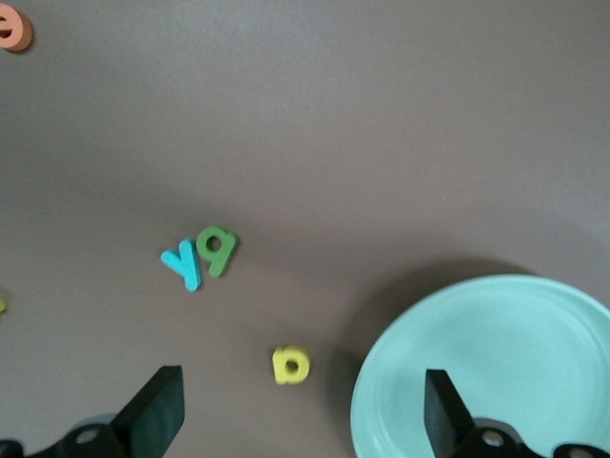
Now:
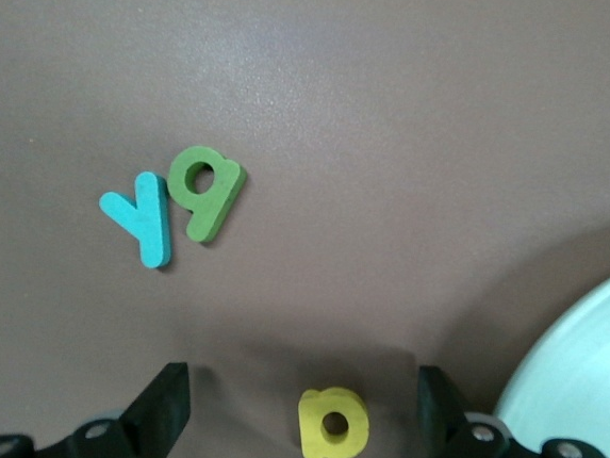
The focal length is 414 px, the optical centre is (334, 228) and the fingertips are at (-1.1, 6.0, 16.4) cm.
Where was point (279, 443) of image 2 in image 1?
[264, 375]
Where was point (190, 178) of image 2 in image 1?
[208, 244]
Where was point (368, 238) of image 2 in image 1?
[310, 269]
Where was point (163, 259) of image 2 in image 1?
[197, 286]
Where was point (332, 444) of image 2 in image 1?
[290, 375]
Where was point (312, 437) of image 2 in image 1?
[280, 371]
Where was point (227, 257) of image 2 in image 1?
[231, 282]
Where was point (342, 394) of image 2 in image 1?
[295, 349]
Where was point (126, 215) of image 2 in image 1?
[175, 264]
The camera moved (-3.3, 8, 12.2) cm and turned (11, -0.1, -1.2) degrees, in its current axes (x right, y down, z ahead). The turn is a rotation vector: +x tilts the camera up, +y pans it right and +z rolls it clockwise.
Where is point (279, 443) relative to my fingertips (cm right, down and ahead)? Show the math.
In image 1: (264, 375)
Lens distortion: small, but the parallax is too slight for a reliable depth
Depth by eye ≈ 15.5 cm
Right of the camera = (x − centre x) × depth ÷ focal length = (279 − 334) × 15.5 ÷ 414 = -2.1 cm
Down from the camera = (y − centre y) × depth ÷ focal length = (443 − 228) × 15.5 ÷ 414 = 8.0 cm
Offset = (right, down, depth) − fingertips = (-2.1, 8.0, 15.5) − (-1.1, 6.0, 16.4) = (-1.0, 2.0, -0.9) cm
Is that point where the fingertips would close? no
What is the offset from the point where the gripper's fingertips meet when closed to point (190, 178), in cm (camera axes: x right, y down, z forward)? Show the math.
In image 1: (208, 244)
Lens distortion: small
Corrected for the turn = (208, 244) rotated by (-11, 0.1, 1.2) degrees = (204, 322)
Shift in y = 322 − 178 = 144 px
Pixels from centre = 322 − 228 = 94 px
Depth = (focal length × move down − pixels from centre × move ahead) ÷ shift = (414 × 8 − 94 × 12.2) ÷ 144 = (3312 − 1146.8) ÷ 144 = 2165.2 ÷ 144 = 15.0 cm
Right of the camera = (x − centre x) × depth ÷ focal length = (190 − 334) × 15.0 ÷ 414 = -5.2 cm
Down from the camera = (y − centre y) × depth ÷ focal length = (178 − 228) × 15.0 ÷ 414 = -1.8 cm
Offset = (right, down, depth) − fingertips = (-5.2, -1.8, 15.0) − (-1.1, 6.0, 16.4) = (-4.1, -7.8, -1.4) cm
Is that point where the fingertips would close? no
